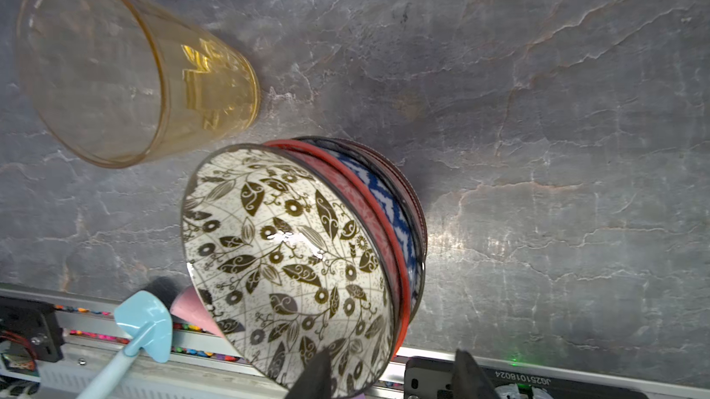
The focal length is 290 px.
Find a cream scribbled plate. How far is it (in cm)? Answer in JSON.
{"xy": [286, 269], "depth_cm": 17.8}
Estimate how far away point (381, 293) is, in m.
0.153
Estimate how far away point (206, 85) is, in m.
0.158
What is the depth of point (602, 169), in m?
0.192
